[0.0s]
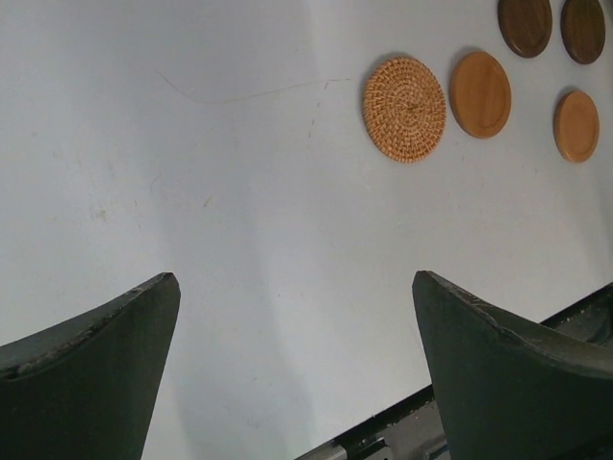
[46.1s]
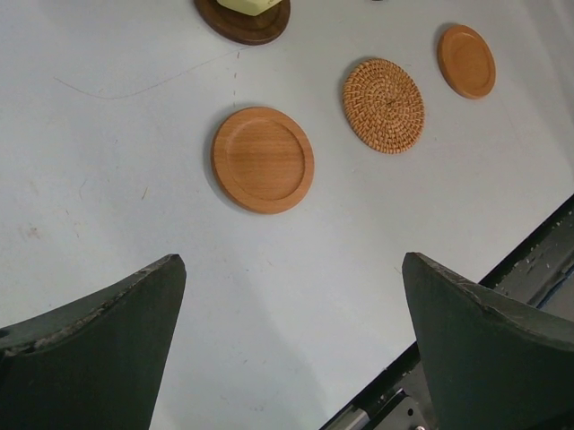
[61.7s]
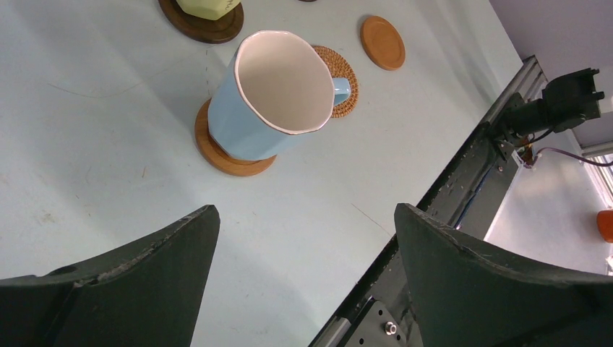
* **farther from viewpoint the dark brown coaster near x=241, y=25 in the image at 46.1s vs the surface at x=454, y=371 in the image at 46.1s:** the dark brown coaster near x=241, y=25 in the image at 46.1s
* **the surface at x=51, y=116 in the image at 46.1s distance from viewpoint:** 26.3 centimetres
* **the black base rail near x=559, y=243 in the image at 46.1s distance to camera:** 47.3 centimetres
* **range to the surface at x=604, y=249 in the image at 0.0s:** 58.0 centimetres
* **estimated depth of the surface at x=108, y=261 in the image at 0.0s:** 27.7 centimetres
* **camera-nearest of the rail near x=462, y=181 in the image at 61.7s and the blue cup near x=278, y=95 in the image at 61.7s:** the blue cup
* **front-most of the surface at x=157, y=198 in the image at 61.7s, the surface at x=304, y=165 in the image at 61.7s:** the surface at x=157, y=198 in the image at 61.7s
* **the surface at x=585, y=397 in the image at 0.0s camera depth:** 6.1 centimetres
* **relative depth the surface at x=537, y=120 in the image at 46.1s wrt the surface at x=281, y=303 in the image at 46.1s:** 18.3 centimetres
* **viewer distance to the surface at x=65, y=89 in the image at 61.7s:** 25.2 centimetres
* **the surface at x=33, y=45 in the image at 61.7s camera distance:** 24.8 centimetres
